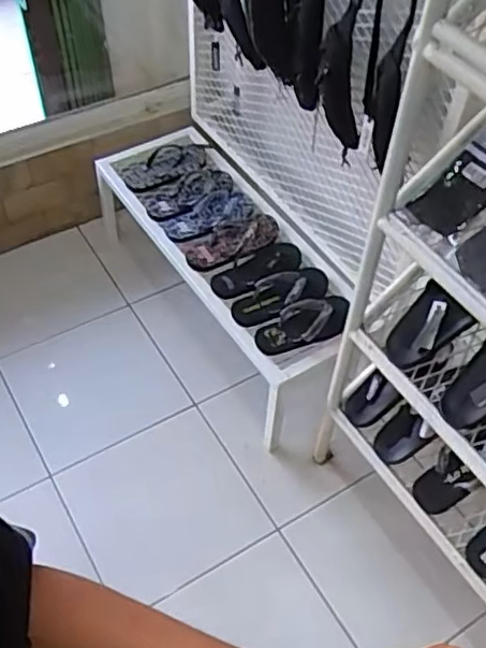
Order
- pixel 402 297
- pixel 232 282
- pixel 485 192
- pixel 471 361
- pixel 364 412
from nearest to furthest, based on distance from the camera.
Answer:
pixel 485 192
pixel 471 361
pixel 402 297
pixel 364 412
pixel 232 282

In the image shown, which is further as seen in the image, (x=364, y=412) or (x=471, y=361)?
(x=364, y=412)

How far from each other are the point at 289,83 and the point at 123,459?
98.6cm

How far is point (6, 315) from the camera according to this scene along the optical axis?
6.347ft

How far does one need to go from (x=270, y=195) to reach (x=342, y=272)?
32.3cm

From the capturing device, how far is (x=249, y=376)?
1797 millimetres

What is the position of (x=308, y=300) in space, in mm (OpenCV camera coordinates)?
(155, -56, 1568)

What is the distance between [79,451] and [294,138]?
0.938m

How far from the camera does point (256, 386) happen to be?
5.875ft

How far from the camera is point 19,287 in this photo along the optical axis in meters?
1.970

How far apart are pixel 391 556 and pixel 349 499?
17.4 cm

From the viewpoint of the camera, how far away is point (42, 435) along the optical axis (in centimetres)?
168.8

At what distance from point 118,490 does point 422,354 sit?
0.851 metres

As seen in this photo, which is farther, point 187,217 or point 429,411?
point 187,217

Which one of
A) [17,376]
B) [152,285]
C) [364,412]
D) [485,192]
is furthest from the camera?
[152,285]

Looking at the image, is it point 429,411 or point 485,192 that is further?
point 429,411

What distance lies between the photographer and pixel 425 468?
52.78 inches

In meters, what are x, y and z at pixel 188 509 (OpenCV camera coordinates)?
(-0.134, 0.454, 1.612)

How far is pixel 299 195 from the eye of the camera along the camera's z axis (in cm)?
171.8

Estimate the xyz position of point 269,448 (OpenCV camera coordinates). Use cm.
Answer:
(6.8, 31.6, 167.4)

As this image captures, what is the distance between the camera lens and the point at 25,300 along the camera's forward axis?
76.76 inches

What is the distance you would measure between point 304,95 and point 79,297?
0.893 meters

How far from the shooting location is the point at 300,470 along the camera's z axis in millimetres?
1654
